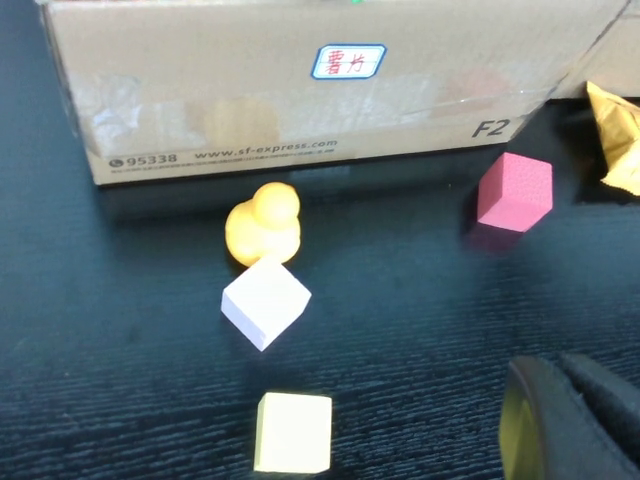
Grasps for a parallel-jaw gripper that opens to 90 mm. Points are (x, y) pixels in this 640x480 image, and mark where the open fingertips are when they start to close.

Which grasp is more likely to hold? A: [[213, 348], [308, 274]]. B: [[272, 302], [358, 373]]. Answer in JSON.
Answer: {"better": "A", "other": "finger_hits_object"}

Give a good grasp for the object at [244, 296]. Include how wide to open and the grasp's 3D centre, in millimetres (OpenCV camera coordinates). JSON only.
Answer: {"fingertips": [[230, 275], [297, 344]], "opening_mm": 60, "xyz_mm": [-32, 37, 370]}

